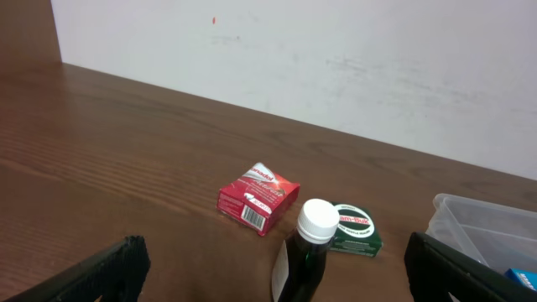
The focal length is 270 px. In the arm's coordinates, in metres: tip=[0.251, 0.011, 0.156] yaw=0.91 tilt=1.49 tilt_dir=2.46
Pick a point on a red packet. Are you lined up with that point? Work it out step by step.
Red packet: pixel (258, 195)
Spot straight below the gripper: below the picture
Error right in the picture ≈ 0.015 m
Error up in the picture ≈ 0.185 m
Picture right, in the arm's axes = (cos(yaw), sin(yaw)) = (cos(0.91), sin(0.91)) = (0.614, 0.790)
Picture up, in the arm's axes = (-sin(yaw), cos(yaw)) = (-0.790, 0.614)
Move = error right · picture right + error up · picture up = 0.015 · (0.614, 0.790) + 0.185 · (-0.790, 0.614) = (-0.137, 0.125) m
Goal = tip + move = (0.251, 0.011) + (-0.137, 0.125) = (0.114, 0.136) m
Distance to move = √((-0.137)² + 0.125²) = 0.185 m
Lined up (within 0.02 m)? 0.185 ≥ 0.02, so no
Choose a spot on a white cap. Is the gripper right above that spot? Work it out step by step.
White cap: pixel (319, 220)
Spot straight below the gripper: below the picture
Error right in the picture ≈ 0.050 m
Error up in the picture ≈ 0.082 m
Picture right, in the arm's axes = (cos(yaw), sin(yaw)) = (cos(0.91), sin(0.91)) = (0.614, 0.790)
Picture up, in the arm's axes = (-sin(yaw), cos(yaw)) = (-0.790, 0.614)
Move = error right · picture right + error up · picture up = 0.050 · (0.614, 0.790) + 0.082 · (-0.790, 0.614) = (-0.034, 0.090) m
Goal = tip + move = (0.251, 0.011) + (-0.034, 0.090) = (0.217, 0.101) m
Distance to move = √((-0.034)² + 0.090²) = 0.096 m
Lined up (within 0.02 m)? 0.096 ≥ 0.02, so no
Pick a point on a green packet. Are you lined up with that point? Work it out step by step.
Green packet: pixel (354, 230)
Spot straight below the gripper: below the picture
Error right in the picture ≈ 0.134 m
Error up in the picture ≈ 0.165 m
Picture right, in the arm's axes = (cos(yaw), sin(yaw)) = (cos(0.91), sin(0.91)) = (0.614, 0.790)
Picture up, in the arm's axes = (-sin(yaw), cos(yaw)) = (-0.790, 0.614)
Move = error right · picture right + error up · picture up = 0.134 · (0.614, 0.790) + 0.165 · (-0.790, 0.614) = (-0.048, 0.207) m
Goal = tip + move = (0.251, 0.011) + (-0.048, 0.207) = (0.203, 0.218) m
Distance to move = √((-0.048)² + 0.207²) = 0.212 m
Lined up (within 0.02 m)? 0.212 ≥ 0.02, so no
